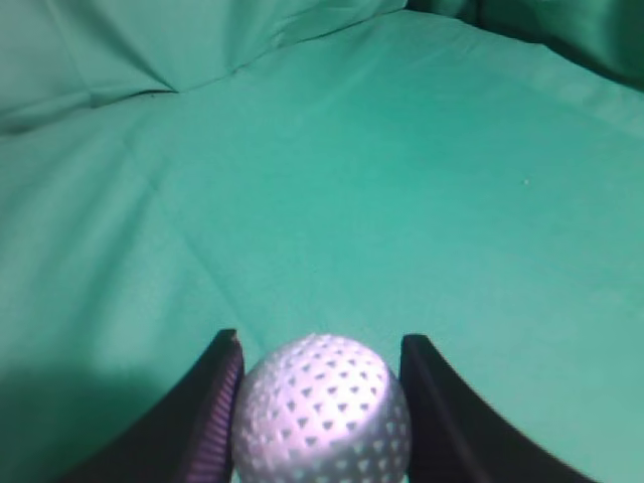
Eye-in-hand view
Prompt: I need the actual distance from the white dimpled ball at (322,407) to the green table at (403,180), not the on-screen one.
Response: Roughly 24.7 centimetres in a straight line.

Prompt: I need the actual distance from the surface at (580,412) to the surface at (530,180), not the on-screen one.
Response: Roughly 15.2 centimetres in a straight line.

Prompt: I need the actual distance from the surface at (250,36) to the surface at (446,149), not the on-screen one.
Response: Roughly 20.2 centimetres in a straight line.

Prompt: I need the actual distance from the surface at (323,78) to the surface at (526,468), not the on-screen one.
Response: Roughly 38.9 centimetres in a straight line.

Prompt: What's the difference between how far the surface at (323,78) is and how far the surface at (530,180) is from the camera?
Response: About 10.4 centimetres further away.

